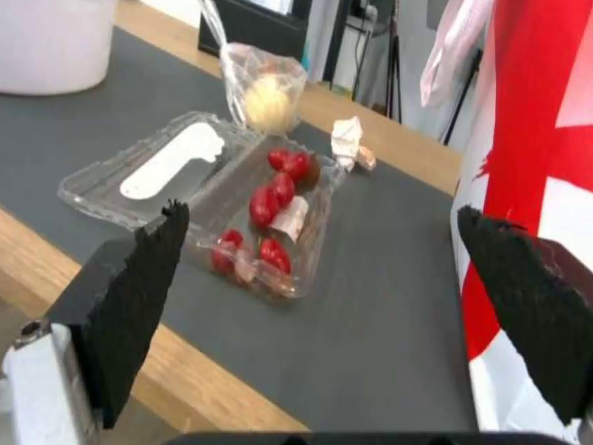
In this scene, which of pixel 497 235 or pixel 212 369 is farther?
pixel 212 369

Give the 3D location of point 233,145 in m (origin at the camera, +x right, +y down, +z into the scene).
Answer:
(-0.075, -0.069, 0.396)

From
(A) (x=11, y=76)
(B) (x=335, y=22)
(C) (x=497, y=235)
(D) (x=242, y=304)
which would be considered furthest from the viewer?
(B) (x=335, y=22)

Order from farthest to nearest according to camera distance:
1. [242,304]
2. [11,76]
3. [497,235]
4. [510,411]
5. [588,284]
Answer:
[11,76] > [242,304] > [510,411] > [497,235] > [588,284]

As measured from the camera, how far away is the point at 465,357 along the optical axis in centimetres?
27.2

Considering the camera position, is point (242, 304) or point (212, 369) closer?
point (212, 369)

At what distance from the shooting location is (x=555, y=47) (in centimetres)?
18.7

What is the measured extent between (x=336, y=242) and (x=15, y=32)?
354 mm

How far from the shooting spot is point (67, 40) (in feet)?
1.203

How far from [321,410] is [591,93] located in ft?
0.646

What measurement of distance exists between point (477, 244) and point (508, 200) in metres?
0.124

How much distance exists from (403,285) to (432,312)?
32mm

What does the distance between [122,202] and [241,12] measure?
0.503 m

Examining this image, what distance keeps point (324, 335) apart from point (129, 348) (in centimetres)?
18.2

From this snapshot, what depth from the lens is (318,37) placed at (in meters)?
1.422

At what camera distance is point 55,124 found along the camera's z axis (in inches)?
13.05

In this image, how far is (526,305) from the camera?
0.301 ft

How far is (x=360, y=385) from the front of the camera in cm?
22.7

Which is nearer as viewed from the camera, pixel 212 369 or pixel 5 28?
pixel 212 369

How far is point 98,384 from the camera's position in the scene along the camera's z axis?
0.075 metres

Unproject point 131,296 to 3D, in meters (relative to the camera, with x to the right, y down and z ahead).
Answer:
(-0.043, 0.014, 0.087)

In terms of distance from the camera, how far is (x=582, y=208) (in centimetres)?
16.9

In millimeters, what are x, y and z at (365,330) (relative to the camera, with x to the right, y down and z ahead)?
(55, 65, 267)
